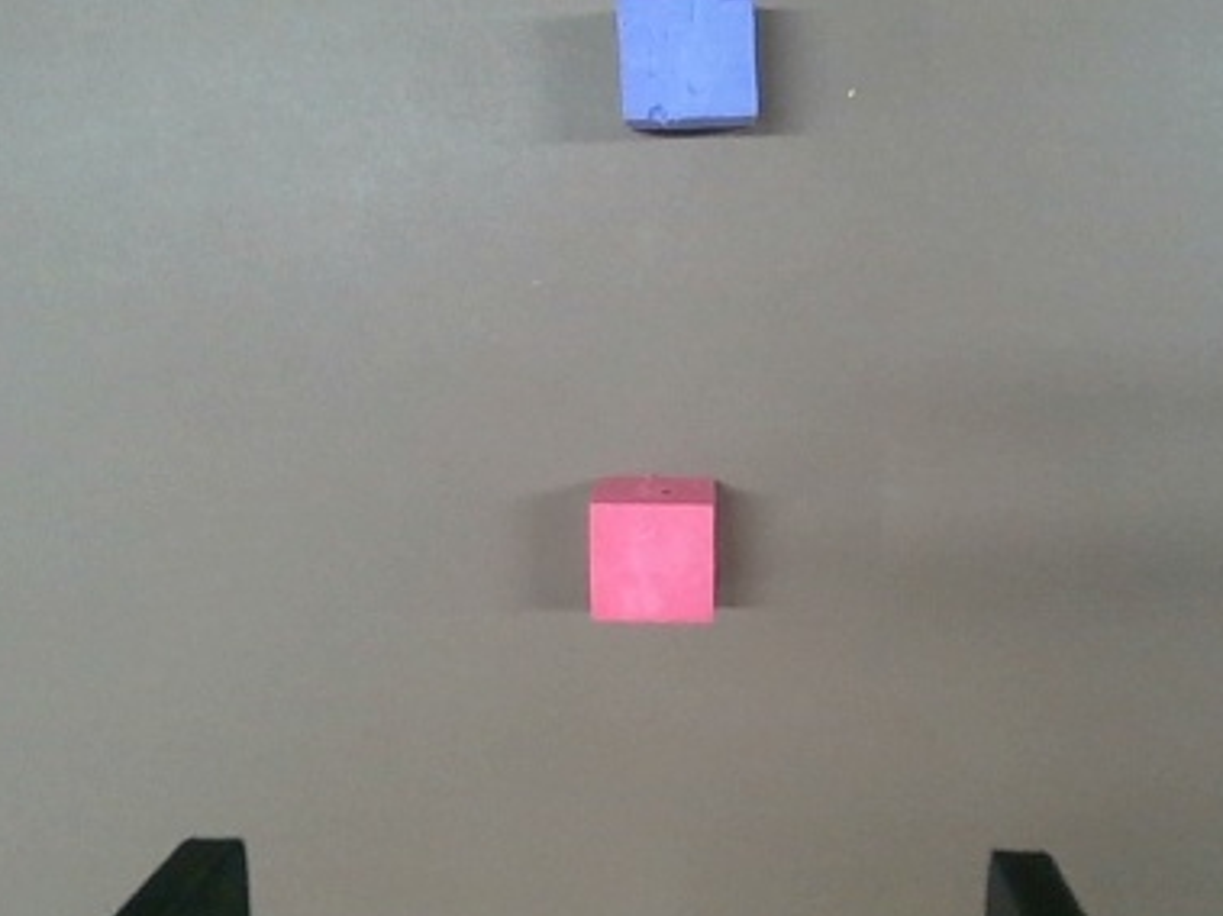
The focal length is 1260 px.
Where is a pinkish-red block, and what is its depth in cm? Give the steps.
Location: (646, 524)
Opposite edges: (653, 478), (653, 620)
Apparent size = 620 - 478 = 142 px
Physical size: about 7.1 cm
Depth = focal length * physical size / apparent size = 1260 * 7.1 / 142 = 63.0 cm
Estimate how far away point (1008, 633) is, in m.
0.67
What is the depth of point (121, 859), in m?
0.70
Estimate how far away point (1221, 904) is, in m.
0.69
